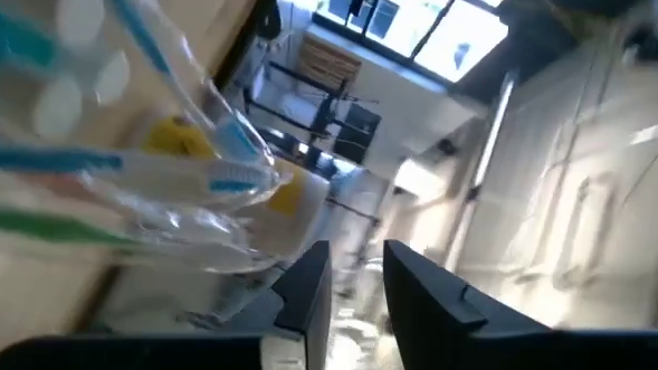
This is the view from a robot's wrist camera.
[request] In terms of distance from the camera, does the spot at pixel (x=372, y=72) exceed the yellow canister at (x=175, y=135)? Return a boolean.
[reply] True
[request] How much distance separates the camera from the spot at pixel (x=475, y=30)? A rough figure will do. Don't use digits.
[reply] Thirteen feet
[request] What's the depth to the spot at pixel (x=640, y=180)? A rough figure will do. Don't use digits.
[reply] Eight feet
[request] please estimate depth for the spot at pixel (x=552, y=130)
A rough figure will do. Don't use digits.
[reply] Twelve feet
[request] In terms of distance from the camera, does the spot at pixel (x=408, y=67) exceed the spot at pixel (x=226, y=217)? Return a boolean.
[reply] True
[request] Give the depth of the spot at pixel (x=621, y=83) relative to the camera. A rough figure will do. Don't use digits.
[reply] Ten feet
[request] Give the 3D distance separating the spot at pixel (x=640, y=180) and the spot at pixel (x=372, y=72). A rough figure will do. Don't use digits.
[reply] Ten feet
